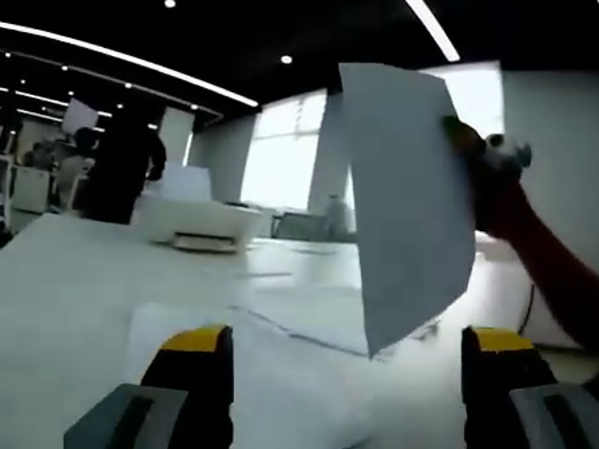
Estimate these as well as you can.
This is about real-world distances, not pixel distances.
dist point (389, 14) to point (348, 23) - 50cm
dist point (322, 193) to point (222, 309) - 318cm
dist point (356, 441) to point (296, 223) - 202cm
point (322, 193) distance from viewpoint - 353cm
point (257, 242) depth - 121cm
nearer of point (222, 309) and point (389, 14) - point (222, 309)
point (296, 223) distance from viewpoint - 218cm
farther from lens, point (348, 23) or point (356, 441) - point (348, 23)
